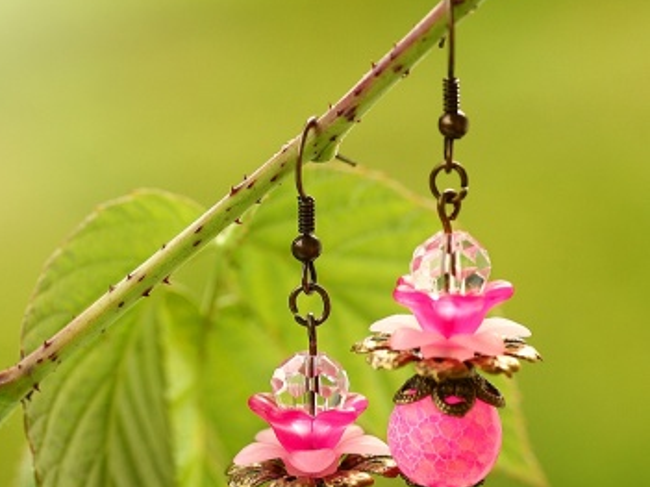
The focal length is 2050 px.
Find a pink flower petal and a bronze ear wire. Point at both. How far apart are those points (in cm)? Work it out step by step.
Pink flower petal: at (452, 306), depth ≈ 21.1 cm
Bronze ear wire: at (450, 134), depth ≈ 21.6 cm
Difference in the image plane ≈ 1.8 cm
Depth difference = 21.6 - 21.1 = 0.5 cm
Total distance = √(difference in the image plane² + depth difference²) = √(1.8² + 0.5²) = 1.9 cm
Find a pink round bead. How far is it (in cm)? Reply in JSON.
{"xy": [443, 445], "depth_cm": 21.0}
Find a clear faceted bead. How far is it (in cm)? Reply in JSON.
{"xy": [310, 382], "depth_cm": 22.1}
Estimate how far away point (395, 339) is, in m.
0.213
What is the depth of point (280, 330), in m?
0.282
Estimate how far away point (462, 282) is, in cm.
21.7
